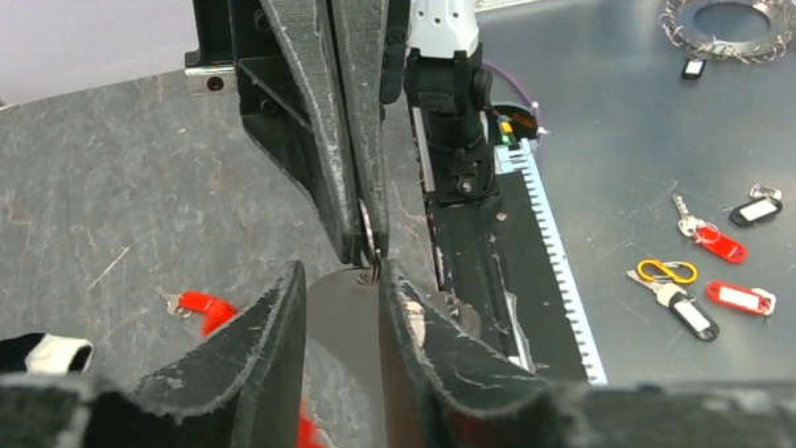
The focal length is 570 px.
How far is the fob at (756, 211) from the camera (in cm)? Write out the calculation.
Actual size ≈ 5.0 cm
Edges: (731, 220), (781, 203)
Apparent size = √((781 - 731)² + (220 - 203)²) = 53 px
Distance from the camera = focal length × actual size / apparent size = 570 × 5.0 / 53 = 53.8 cm
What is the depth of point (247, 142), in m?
0.78
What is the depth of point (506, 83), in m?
0.75
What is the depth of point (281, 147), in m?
0.19
